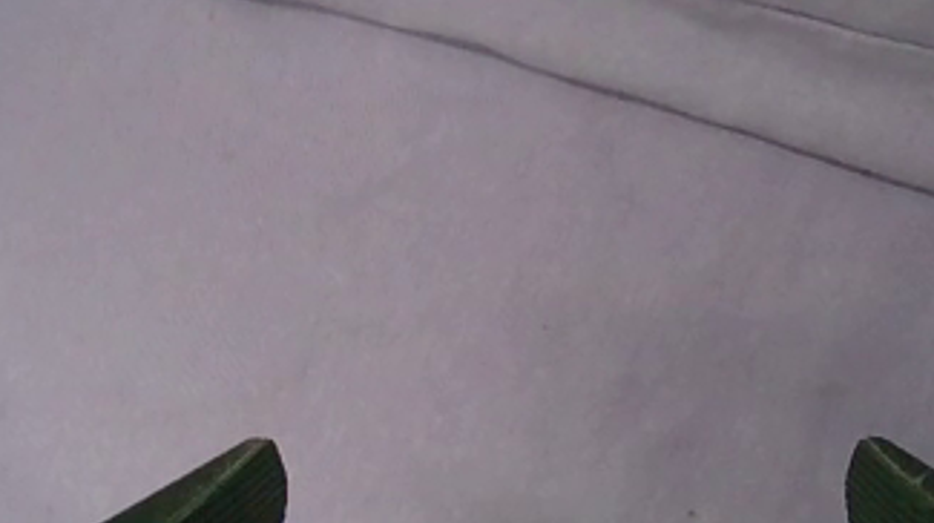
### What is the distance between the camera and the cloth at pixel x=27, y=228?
10.8 inches or so.

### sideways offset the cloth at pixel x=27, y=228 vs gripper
Probably 5.2 inches to the left.

